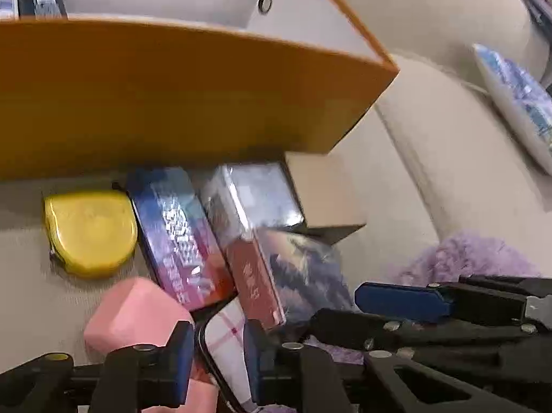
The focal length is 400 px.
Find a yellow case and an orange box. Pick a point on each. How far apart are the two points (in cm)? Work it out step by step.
Yellow case: at (91, 233), depth ~ 21.4 cm
Orange box: at (125, 102), depth ~ 20.1 cm
Offset across the image ~ 7.3 cm
Depth offset = 21.4 - 20.1 = 1.3 cm
Distance = sqrt(offset across the image**2 + depth offset**2) = sqrt(7.3**2 + 1.3**2) = 7.4 cm
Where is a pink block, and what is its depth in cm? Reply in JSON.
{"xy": [136, 322], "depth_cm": 19.6}
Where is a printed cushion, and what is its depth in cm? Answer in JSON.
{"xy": [534, 123], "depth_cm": 55.6}
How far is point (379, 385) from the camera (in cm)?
8.2
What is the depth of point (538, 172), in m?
0.641
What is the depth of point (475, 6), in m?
0.616
